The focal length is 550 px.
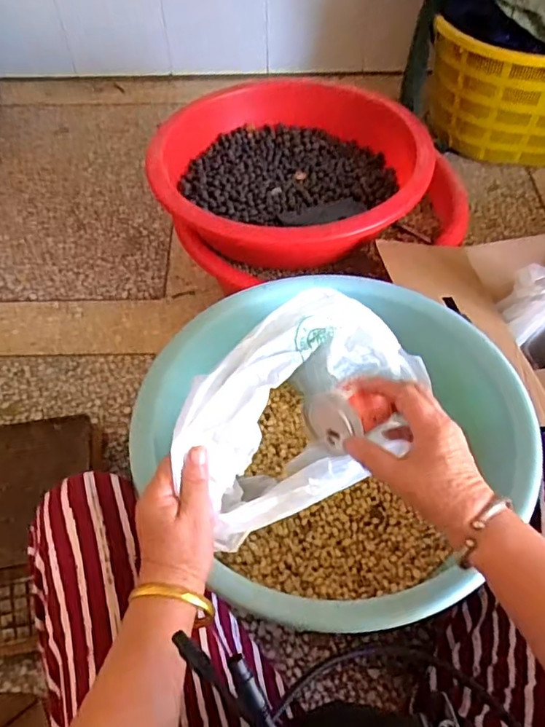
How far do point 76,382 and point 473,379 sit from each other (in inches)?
31.83

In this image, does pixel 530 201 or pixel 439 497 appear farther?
pixel 530 201

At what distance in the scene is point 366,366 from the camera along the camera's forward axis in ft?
1.954

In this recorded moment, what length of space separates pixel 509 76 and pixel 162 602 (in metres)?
1.450

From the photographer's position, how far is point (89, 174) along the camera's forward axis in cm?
154.1

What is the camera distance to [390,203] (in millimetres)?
938

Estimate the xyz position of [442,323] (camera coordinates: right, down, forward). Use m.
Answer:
(0.188, -0.044, 0.607)

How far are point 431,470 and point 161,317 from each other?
0.909 metres

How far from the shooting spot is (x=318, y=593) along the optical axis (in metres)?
0.522

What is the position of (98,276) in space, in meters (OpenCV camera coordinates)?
(-0.408, -0.204, 1.292)

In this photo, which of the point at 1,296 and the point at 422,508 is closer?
the point at 422,508

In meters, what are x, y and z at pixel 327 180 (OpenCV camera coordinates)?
(0.106, -0.354, 1.064)

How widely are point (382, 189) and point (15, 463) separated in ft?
2.751

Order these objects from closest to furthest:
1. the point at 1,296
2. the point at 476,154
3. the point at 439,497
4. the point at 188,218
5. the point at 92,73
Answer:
the point at 439,497 < the point at 188,218 < the point at 1,296 < the point at 476,154 < the point at 92,73

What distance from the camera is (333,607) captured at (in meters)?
0.459

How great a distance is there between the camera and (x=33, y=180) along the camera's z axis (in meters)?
1.515

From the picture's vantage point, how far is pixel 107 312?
121.7 cm

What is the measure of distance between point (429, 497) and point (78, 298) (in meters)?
1.042

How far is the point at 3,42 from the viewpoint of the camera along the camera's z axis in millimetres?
1667

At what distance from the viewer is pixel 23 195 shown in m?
1.472

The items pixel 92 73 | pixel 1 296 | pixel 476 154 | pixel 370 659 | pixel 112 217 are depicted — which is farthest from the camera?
pixel 92 73

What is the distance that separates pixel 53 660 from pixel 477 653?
0.359 m

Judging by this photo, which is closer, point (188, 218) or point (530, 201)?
point (188, 218)
